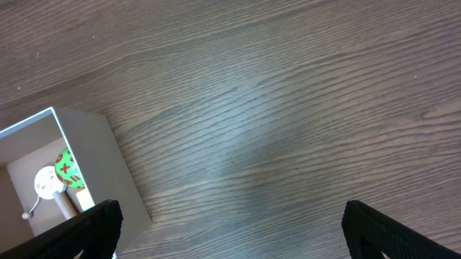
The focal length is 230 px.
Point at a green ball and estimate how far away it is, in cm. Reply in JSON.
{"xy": [68, 173], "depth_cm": 29.8}
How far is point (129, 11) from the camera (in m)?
0.37
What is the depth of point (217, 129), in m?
0.35
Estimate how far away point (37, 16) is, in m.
0.38
